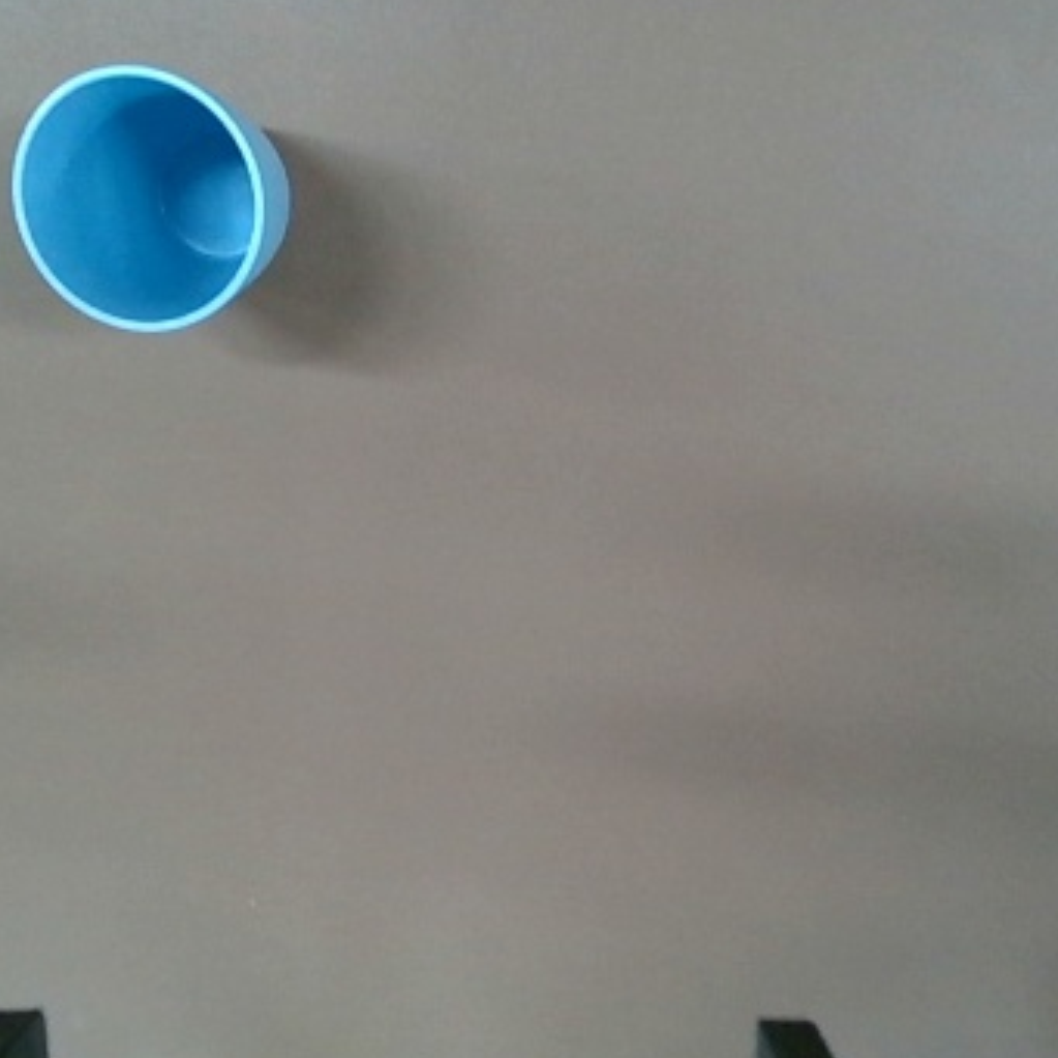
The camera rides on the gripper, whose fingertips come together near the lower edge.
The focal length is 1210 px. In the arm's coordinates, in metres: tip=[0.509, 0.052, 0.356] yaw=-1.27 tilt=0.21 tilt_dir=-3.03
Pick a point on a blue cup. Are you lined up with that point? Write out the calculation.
Blue cup: at (150, 187)
Spot straight below the gripper: (491, 484)
Offset right in the image ≈ -0.129 m
Offset up in the image ≈ 0.118 m
Image right, in the arm's axes = (cos(yaw), sin(yaw)) = (cos(-1.27), sin(-1.27)) = (0.296, -0.955)
Image up, in the arm's axes = (-sin(yaw), cos(yaw)) = (0.955, 0.296)
Move = offset right × image right + offset up × image up = -0.129 × (0.296, -0.955) + 0.118 × (0.955, 0.296) = (0.075, 0.158) m
Goal = tip + move = (0.509, 0.052) + (0.075, 0.158) = (0.584, 0.210) m
Distance to move = √(0.075² + 0.158²) = 0.175 m
Lined up (within 0.02 m)? 0.175 ≥ 0.02, so no
